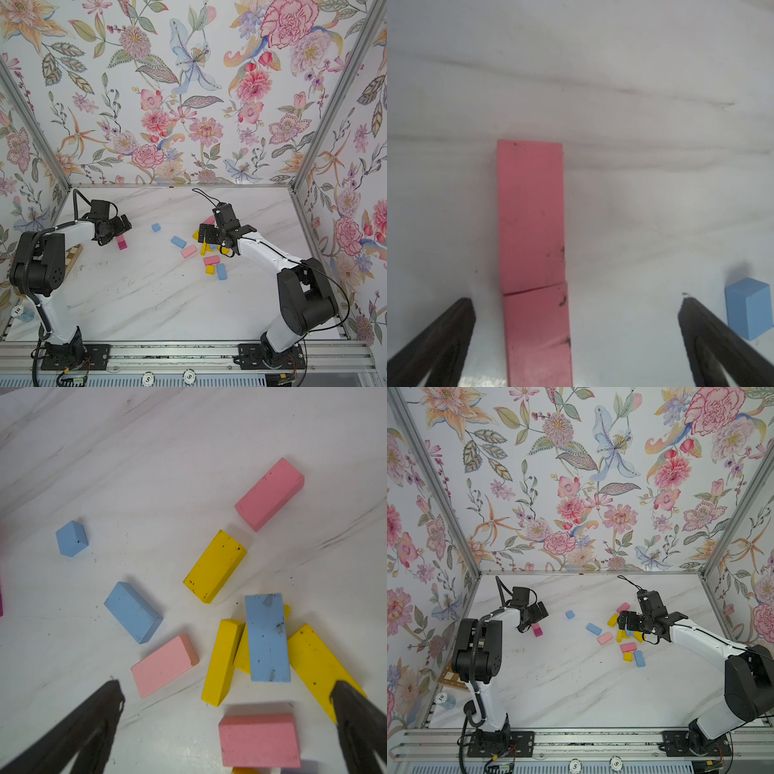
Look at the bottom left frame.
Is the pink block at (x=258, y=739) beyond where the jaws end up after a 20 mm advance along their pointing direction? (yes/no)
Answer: yes
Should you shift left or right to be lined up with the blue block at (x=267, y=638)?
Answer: For the blue block at (x=267, y=638), it's right.
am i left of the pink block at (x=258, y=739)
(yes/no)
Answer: yes
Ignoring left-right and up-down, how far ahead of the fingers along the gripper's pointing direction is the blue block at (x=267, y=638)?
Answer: Something like 63 mm.
